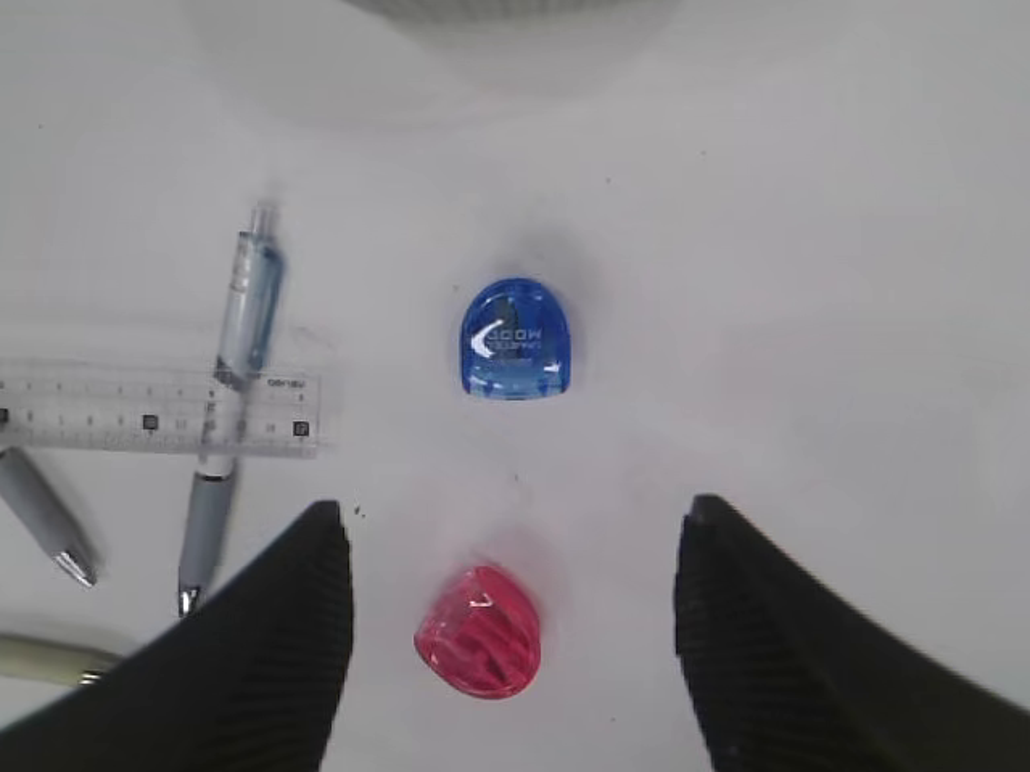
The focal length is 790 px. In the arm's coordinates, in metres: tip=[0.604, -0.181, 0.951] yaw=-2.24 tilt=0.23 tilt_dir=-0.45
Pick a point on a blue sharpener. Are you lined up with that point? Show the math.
Blue sharpener: pixel (515, 340)
Spot straight below the gripper: (523, 349)
Offset right in the picture ~ -0.002 m
Offset up in the picture ~ 0.003 m
Picture right, in the arm's axes = (cos(yaw), sin(yaw)) = (cos(-2.24), sin(-2.24)) = (-0.620, -0.784)
Picture up, in the arm's axes = (-sin(yaw), cos(yaw)) = (0.784, -0.620)
Move = offset right * picture right + offset up * picture up = -0.002 * (-0.620, -0.784) + 0.003 * (0.784, -0.620) = (0.004, 0.000) m
Target = tip + move = (0.604, -0.181) + (0.004, 0.000) = (0.608, -0.181) m
Length of the move = sqrt(0.004**2 + 0.000**2) = 0.004 m
Lined up (within 0.02 m)? 0.004 < 0.02, so yes
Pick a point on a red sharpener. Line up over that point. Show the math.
Red sharpener: pixel (482, 629)
Spot straight below the gripper: (523, 349)
Offset right in the picture ~ -0.014 m
Offset up in the picture ~ -0.097 m
Picture right, in the arm's axes = (cos(yaw), sin(yaw)) = (cos(-2.24), sin(-2.24)) = (-0.620, -0.784)
Picture up, in the arm's axes = (-sin(yaw), cos(yaw)) = (0.784, -0.620)
Move = offset right * picture right + offset up * picture up = -0.014 * (-0.620, -0.784) + (-0.097) * (0.784, -0.620) = (-0.067, 0.071) m
Target = tip + move = (0.604, -0.181) + (-0.067, 0.071) = (0.537, -0.110) m
Length of the move = sqrt((-0.067)**2 + 0.071**2) = 0.098 m
Lined up before the move (within 0.02 m)? 0.098 >= 0.02, so no
